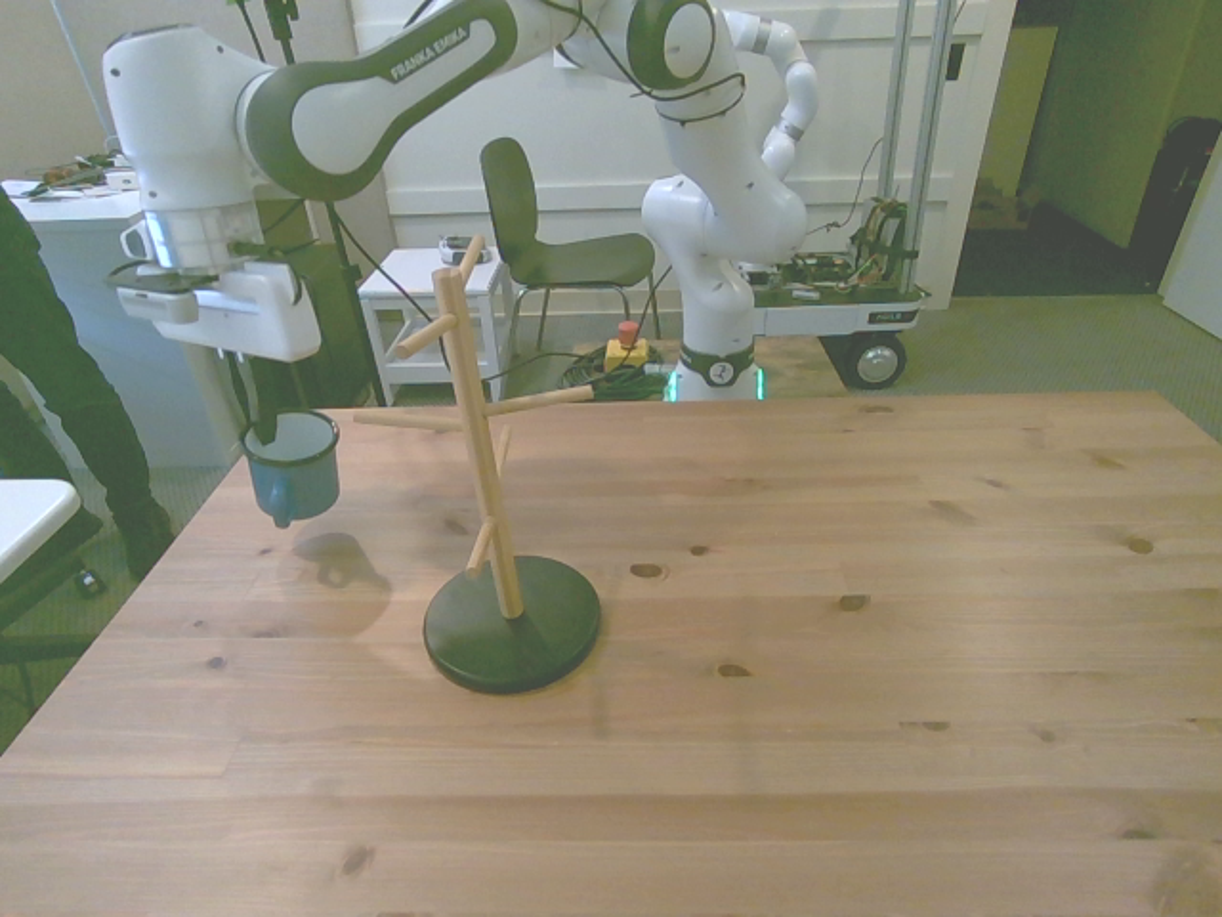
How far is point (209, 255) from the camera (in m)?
0.612
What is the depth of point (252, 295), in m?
0.620
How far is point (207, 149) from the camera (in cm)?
58.6
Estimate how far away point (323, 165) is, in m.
0.560
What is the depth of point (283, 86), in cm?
53.8
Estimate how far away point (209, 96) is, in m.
0.579
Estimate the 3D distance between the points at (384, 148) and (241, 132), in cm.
11.6
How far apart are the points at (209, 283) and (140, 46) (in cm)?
17.9
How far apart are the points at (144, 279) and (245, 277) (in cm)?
14.6
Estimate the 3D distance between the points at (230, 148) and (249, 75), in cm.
6.2
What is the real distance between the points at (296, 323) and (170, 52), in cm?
21.3
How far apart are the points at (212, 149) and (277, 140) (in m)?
0.086
